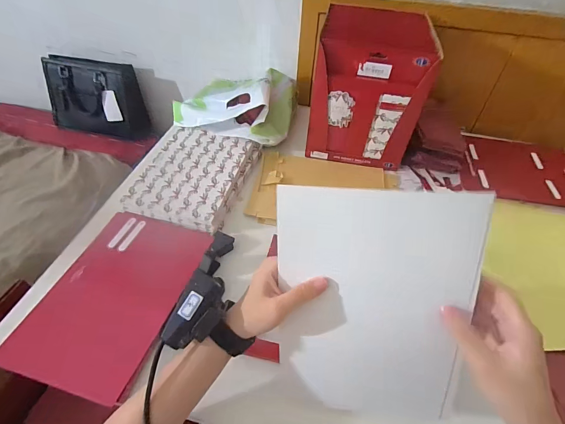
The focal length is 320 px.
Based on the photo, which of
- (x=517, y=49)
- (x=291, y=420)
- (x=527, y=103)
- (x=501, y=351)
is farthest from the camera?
(x=527, y=103)

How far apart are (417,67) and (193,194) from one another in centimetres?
44.3

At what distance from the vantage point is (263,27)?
79.3cm

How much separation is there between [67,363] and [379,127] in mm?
643

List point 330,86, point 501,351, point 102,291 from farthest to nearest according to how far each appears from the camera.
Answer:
point 330,86
point 102,291
point 501,351

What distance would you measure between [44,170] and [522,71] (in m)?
1.17

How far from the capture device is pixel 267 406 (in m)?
0.40

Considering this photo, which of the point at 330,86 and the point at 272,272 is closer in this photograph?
the point at 272,272

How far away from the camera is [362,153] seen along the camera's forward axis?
0.67 meters

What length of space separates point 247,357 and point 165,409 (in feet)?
0.41

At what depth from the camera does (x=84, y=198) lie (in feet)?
2.55

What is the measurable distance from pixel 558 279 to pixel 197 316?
573 millimetres

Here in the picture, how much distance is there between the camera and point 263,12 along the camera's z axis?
0.77 metres

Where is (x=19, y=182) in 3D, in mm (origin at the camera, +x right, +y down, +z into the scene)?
(-637, -72, 777)

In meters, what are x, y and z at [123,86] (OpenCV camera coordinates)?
(-0.450, -0.353, 0.905)

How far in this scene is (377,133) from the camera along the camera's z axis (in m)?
0.63

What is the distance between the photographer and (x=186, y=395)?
322mm

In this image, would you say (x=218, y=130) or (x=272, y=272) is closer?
(x=272, y=272)

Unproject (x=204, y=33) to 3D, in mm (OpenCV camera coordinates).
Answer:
(-210, -483, 867)

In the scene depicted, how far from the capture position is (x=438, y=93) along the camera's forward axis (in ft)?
2.67

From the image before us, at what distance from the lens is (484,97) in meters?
0.77

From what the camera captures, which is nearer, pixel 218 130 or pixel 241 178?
pixel 241 178

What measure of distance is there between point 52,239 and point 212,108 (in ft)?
1.45
